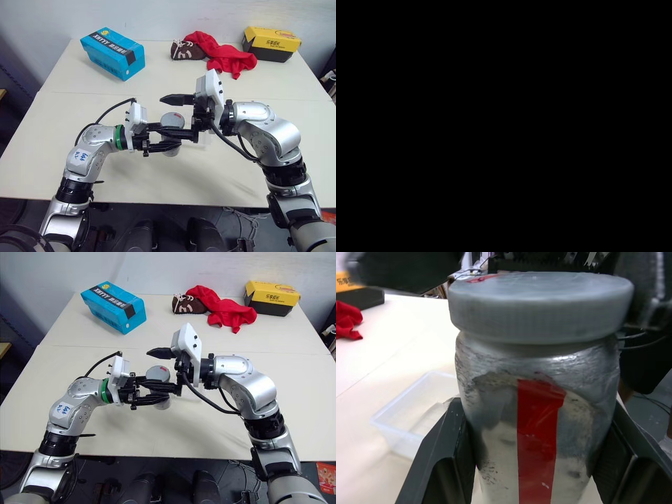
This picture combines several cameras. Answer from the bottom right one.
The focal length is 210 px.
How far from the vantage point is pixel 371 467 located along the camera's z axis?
203mm

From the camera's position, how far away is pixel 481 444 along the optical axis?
0.226ft

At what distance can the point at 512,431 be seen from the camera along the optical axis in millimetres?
61

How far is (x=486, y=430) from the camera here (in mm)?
65

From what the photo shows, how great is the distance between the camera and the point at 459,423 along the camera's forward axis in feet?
0.223

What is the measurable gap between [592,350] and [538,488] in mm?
51

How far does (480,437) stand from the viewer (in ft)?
0.222

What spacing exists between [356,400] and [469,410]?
0.291 meters

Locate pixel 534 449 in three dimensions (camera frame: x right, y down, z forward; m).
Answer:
(0.009, 0.021, 0.062)

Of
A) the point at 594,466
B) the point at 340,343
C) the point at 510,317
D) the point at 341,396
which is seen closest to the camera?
the point at 510,317

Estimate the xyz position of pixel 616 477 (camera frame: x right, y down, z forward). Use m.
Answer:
(0.034, 0.030, 0.062)

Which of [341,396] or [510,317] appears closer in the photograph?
[510,317]

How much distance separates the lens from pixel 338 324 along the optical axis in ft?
1.472

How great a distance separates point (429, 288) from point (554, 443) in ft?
0.227

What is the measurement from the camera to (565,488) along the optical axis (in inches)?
2.84

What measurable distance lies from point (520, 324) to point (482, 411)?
2.8 cm

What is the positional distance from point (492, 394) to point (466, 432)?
2.0 cm

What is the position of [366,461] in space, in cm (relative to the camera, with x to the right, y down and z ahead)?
(-13.9, 8.4, 20.7)

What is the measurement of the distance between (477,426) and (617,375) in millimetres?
46

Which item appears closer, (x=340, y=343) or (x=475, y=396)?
(x=475, y=396)

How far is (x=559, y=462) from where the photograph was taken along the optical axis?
64 millimetres

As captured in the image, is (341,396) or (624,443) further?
(341,396)

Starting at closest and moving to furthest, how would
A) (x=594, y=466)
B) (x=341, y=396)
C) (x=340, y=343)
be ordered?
(x=594, y=466) → (x=341, y=396) → (x=340, y=343)
